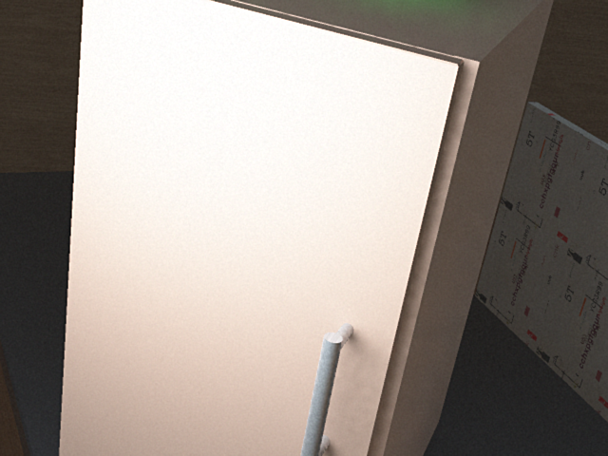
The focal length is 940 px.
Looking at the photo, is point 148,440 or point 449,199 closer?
point 449,199

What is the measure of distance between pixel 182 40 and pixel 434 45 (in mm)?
144

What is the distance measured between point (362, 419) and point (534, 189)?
43.41 inches

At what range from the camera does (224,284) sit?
592mm

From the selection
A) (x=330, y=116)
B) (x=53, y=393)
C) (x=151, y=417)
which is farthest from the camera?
(x=53, y=393)

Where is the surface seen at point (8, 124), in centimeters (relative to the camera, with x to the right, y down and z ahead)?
(-85.5, -29.8, 272.4)

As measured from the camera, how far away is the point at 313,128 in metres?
0.531

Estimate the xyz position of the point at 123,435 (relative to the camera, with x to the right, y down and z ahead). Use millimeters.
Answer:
(-129, 148, 673)

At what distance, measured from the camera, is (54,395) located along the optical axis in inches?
34.57

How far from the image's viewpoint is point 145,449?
2.198ft

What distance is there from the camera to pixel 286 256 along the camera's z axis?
568 millimetres

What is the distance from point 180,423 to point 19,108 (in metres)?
2.240

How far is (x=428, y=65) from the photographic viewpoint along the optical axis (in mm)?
492

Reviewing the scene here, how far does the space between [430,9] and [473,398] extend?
50.6cm

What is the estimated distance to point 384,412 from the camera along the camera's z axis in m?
0.600

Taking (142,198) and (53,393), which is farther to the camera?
(53,393)

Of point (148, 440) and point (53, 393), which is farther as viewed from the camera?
point (53, 393)

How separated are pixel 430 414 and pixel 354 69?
16.55 inches

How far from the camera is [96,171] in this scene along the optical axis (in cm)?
59.8

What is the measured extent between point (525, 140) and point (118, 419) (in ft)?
3.699

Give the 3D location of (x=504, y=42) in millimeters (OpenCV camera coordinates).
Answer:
(120, -111, 564)

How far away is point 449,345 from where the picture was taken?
2.648 feet

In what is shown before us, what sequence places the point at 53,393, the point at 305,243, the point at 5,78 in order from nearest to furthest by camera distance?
the point at 305,243
the point at 53,393
the point at 5,78
